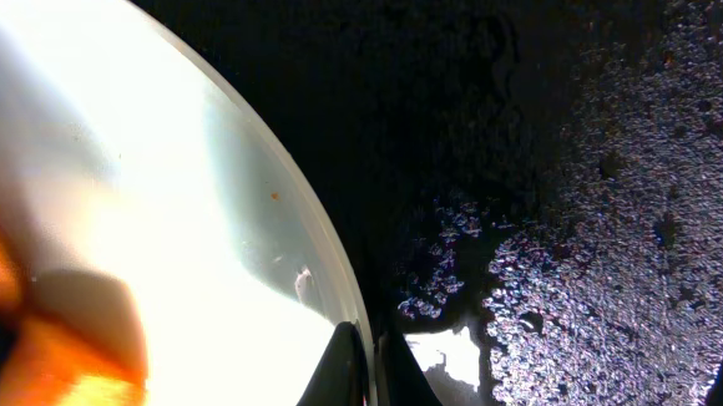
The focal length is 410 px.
Q: Work out how far pixel (483, 100) is from the camera's viewpoint. [cm]
A: 8.5
Q: Compute the depth of pixel (575, 95) in camera coordinates. [cm]
A: 8.3
Q: Camera-to-pixel (278, 165) range, in cm?
A: 9.5
Q: how far away is pixel (131, 189) from the camera in this shot
[cm]
A: 10.0
Q: What's the range from the camera to pixel (495, 233), in cm?
A: 9.3
